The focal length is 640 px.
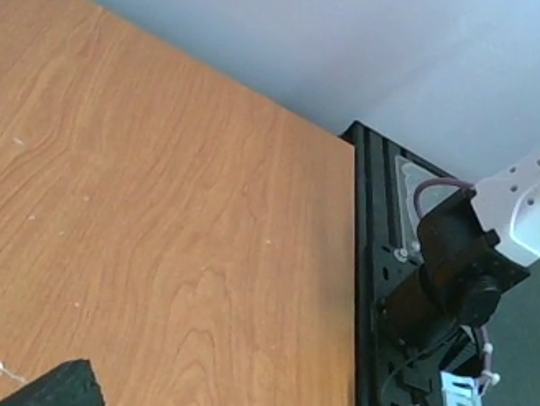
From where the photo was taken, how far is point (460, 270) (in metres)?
0.49

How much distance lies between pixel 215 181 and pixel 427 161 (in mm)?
358

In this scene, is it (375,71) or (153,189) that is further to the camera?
(375,71)

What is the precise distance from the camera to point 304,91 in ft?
2.60

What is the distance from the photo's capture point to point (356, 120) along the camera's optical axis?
81.5cm

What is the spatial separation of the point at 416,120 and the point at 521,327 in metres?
0.28

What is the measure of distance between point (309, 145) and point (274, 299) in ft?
0.78

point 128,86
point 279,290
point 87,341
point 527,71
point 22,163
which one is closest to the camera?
point 87,341

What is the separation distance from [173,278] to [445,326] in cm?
22.7

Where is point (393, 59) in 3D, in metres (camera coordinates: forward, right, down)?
(0.755, 0.148, -0.172)

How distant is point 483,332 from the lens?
632 millimetres

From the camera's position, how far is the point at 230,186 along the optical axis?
61.1cm

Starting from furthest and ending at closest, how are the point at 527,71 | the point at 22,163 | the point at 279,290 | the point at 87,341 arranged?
1. the point at 527,71
2. the point at 279,290
3. the point at 22,163
4. the point at 87,341

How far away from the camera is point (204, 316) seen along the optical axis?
1.627 ft

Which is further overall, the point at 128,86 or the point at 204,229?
the point at 128,86

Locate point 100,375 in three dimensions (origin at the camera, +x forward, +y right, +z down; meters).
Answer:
(0.426, -0.105, 0.108)

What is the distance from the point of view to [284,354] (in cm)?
51.0

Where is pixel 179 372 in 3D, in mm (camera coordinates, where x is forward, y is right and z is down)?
(455, -60, 115)

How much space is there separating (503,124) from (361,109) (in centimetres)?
18.5

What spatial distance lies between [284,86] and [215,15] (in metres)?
0.12

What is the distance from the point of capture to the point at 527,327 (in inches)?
27.91

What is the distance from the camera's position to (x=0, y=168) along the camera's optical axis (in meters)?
0.49

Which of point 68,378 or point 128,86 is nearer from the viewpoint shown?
point 68,378
